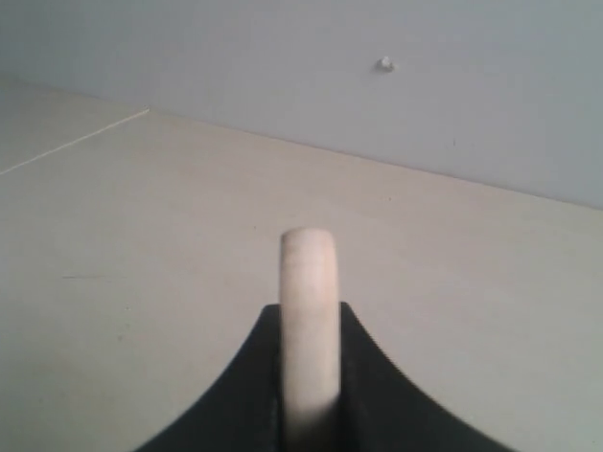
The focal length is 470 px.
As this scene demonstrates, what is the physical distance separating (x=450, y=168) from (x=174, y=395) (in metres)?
0.39

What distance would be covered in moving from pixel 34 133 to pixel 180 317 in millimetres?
651

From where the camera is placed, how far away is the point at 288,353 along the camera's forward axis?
89mm

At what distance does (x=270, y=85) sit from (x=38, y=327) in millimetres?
428

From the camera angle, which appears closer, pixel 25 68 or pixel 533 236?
pixel 533 236

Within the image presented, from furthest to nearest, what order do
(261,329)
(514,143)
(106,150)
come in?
1. (106,150)
2. (514,143)
3. (261,329)

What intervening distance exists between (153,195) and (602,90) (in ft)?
1.67

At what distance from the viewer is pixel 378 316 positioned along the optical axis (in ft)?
1.29

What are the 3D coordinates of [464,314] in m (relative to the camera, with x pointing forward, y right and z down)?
(0.385, 0.131, 0.071)

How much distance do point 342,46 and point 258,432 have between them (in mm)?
559

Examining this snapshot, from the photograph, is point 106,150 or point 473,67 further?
point 106,150

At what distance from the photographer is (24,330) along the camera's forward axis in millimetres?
436

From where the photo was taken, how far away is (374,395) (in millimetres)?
81

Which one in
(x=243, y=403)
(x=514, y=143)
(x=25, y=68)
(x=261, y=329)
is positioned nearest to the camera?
(x=243, y=403)

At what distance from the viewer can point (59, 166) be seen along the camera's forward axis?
73.8cm

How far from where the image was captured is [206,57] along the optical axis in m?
0.73

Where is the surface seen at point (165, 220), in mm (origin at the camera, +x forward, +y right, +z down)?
(563, -162, -6)

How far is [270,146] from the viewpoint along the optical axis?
0.70 meters

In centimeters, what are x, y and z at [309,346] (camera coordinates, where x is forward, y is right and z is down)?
(8.7, 0.1, 2.2)

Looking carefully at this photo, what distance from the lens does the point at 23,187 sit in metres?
0.69

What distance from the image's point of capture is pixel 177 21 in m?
0.73

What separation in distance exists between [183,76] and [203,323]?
0.52 m

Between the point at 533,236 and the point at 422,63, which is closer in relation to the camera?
the point at 533,236
